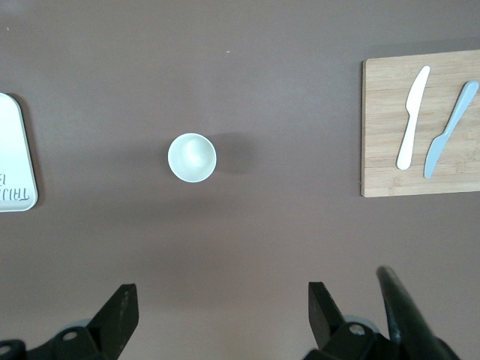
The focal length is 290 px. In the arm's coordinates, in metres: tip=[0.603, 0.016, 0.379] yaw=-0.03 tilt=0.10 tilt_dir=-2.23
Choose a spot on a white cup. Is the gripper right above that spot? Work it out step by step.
White cup: at (192, 155)
Spot straight below the gripper: (245, 173)
Error right in the image ≈ -0.093 m
Error up in the image ≈ 0.037 m
Image right, in the arm's axes = (cos(yaw), sin(yaw)) = (cos(-0.03), sin(-0.03)) = (1.000, -0.030)
Image up, in the arm's axes = (-sin(yaw), cos(yaw)) = (0.030, 1.000)
Move = error right × image right + error up × image up = -0.093 × (1.000, -0.030) + 0.037 × (0.030, 1.000) = (-0.092, 0.040) m
Goal = tip + move = (0.603, 0.016) + (-0.092, 0.040) = (0.511, 0.056) m
Distance to move = √((-0.092)² + 0.040²) = 0.100 m
Lined up (within 0.02 m)? 0.100 ≥ 0.02, so no
